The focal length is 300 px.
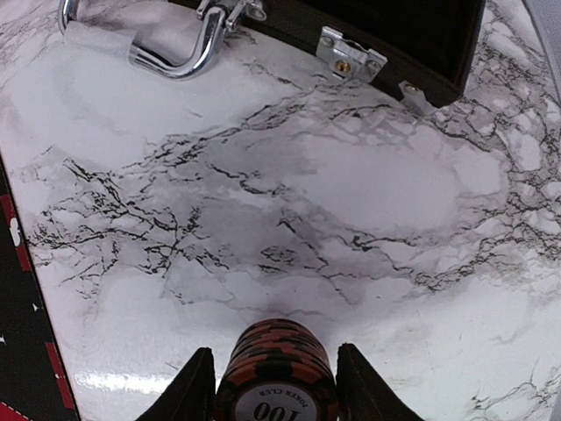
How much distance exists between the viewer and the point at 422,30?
9.9 cm

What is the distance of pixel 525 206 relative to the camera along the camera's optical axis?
128 mm

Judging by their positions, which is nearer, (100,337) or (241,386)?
(241,386)

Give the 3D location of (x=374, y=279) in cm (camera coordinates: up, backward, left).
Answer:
(-3.2, -12.8, -4.5)

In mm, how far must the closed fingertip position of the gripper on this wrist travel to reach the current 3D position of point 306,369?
19

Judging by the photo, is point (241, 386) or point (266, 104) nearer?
point (241, 386)

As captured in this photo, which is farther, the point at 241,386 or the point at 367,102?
the point at 367,102

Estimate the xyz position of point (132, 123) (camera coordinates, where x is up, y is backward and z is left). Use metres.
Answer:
(0.040, -0.128, 0.066)

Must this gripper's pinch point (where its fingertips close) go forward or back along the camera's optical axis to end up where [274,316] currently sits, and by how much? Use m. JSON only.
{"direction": "forward", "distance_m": 0.034}

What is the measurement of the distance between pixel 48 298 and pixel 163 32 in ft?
0.497

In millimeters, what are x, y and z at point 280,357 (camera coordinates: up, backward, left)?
(-43, -81, -2)

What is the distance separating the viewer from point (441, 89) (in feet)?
0.324

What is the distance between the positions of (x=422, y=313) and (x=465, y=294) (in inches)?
1.04

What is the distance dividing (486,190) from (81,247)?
205 mm

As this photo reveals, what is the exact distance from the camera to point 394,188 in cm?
12.8

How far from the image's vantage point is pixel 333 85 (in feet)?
0.421

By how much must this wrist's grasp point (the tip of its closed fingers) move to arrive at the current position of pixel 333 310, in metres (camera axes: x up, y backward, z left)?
(0.006, -0.034, -0.026)

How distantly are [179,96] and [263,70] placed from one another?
40mm

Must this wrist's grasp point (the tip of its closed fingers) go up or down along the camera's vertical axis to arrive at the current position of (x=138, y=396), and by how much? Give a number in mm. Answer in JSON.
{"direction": "down", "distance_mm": 47}

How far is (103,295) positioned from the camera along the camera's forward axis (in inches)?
5.00

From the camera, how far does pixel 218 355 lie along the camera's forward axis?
12.7 centimetres

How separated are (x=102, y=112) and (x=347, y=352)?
0.483ft

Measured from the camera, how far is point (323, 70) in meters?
0.129

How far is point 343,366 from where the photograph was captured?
86 millimetres

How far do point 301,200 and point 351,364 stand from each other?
2.76 inches
